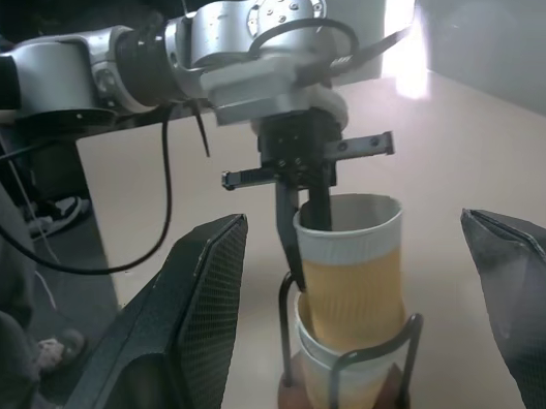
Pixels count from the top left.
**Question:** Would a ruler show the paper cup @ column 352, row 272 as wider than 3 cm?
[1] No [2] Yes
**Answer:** [2] Yes

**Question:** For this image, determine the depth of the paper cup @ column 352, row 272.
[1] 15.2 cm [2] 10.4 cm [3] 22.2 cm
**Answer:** [3] 22.2 cm

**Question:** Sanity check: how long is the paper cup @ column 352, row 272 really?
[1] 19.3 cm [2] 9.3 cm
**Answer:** [2] 9.3 cm

